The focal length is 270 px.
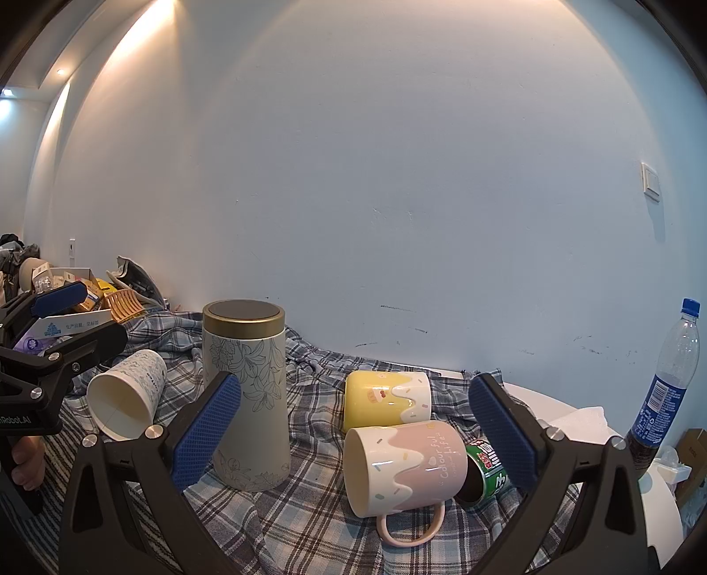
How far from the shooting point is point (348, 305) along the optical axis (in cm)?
54.3

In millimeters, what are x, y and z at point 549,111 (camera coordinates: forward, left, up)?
(379, -443, 412)

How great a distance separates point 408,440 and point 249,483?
0.15 m

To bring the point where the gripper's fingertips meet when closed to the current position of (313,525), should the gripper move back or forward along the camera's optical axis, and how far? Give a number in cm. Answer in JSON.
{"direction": "forward", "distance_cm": 4.0}

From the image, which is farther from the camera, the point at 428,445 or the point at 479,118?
the point at 479,118

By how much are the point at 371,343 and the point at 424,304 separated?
0.434 ft

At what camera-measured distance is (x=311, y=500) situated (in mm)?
199

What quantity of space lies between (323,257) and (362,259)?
0.08 metres

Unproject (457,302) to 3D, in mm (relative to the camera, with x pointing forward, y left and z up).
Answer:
(502, -204, -14)

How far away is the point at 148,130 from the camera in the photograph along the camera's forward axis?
558mm

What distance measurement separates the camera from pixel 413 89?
17.09 inches

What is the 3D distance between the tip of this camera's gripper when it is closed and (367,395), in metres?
0.16

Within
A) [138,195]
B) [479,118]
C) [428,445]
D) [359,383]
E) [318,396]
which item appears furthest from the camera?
[138,195]

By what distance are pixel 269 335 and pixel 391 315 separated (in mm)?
369

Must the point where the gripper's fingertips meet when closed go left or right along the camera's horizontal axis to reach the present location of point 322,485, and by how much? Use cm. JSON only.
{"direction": "left", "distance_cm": 3.0}

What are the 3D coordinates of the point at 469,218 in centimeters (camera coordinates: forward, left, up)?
(46.8, -22.4, 14.6)

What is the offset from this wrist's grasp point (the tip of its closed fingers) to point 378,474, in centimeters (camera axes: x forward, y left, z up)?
(3.4, -1.8, -9.2)

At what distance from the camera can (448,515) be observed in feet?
0.57

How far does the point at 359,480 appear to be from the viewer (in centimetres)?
18.0

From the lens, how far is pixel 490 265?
477mm

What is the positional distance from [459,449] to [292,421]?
0.21 meters

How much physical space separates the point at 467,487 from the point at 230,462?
216mm

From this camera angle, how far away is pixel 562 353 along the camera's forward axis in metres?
0.47

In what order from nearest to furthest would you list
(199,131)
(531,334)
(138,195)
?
(531,334) < (199,131) < (138,195)

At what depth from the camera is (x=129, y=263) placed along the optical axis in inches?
21.36

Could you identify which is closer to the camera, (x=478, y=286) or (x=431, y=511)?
(x=431, y=511)
